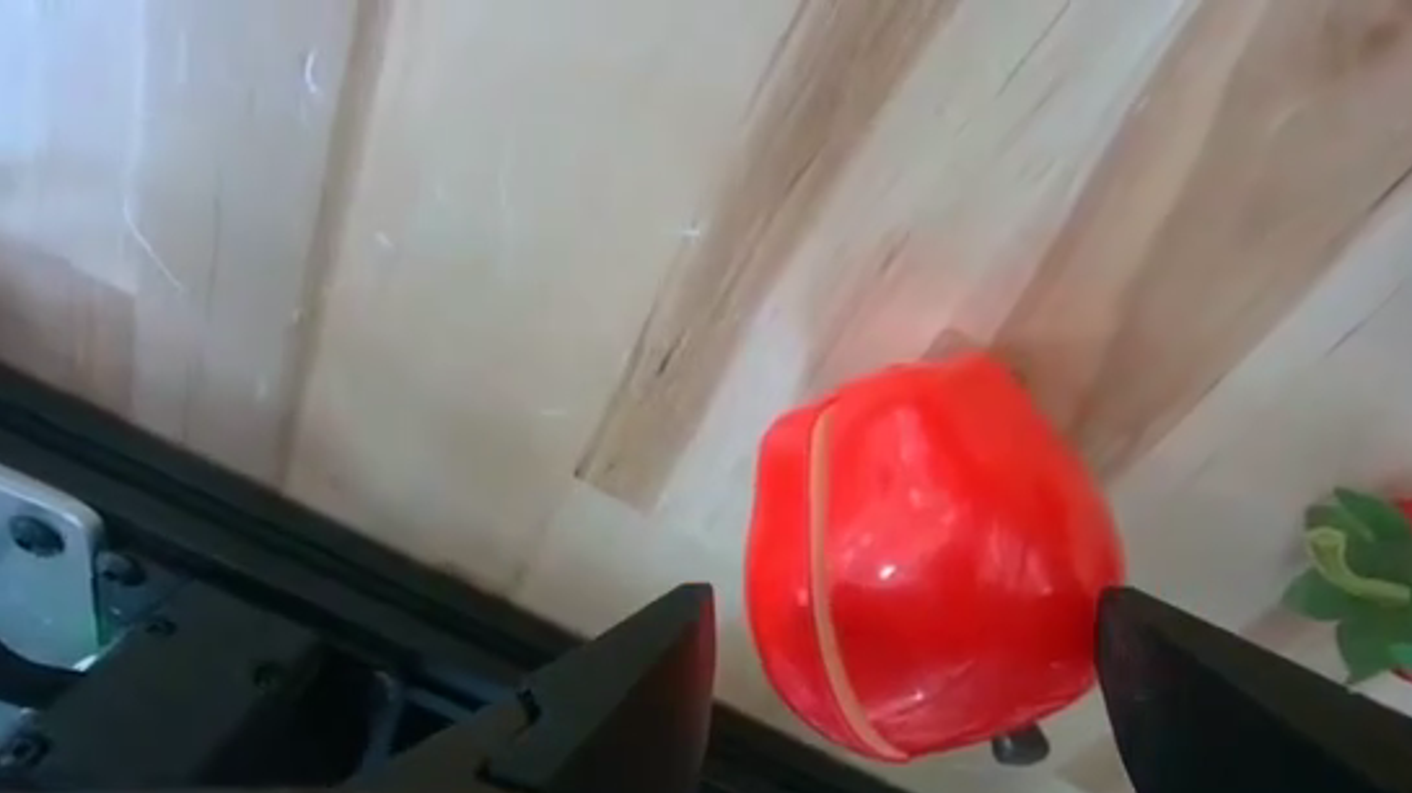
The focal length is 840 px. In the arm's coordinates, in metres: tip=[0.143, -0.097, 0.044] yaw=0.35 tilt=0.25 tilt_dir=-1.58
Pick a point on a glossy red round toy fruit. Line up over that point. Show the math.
Glossy red round toy fruit: pixel (936, 555)
Spot straight below the gripper: (909, 584)
Offset right in the image ≈ 0.004 m
Offset up in the image ≈ 0.003 m
Image right, in the arm's axes = (cos(yaw), sin(yaw)) = (cos(0.35), sin(0.35)) = (0.939, 0.343)
Image up, in the arm's axes = (-sin(yaw), cos(yaw)) = (-0.343, 0.939)
Move = offset right * image right + offset up * image up = 0.004 * (0.939, 0.343) + 0.003 * (-0.343, 0.939) = (0.003, 0.004) m
Target = tip + move = (0.143, -0.097) + (0.003, 0.004) = (0.146, -0.093) m
Length of the move = sqrt(0.003^2 + 0.004^2) = 0.005 m
Lined up to begin with (within 0.02 m)? 0.005 < 0.02, so yes
